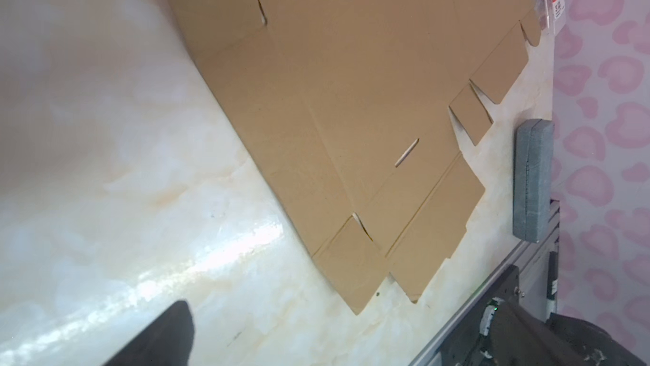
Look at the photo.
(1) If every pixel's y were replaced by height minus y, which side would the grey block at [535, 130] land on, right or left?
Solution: right
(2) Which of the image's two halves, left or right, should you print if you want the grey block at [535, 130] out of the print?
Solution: left
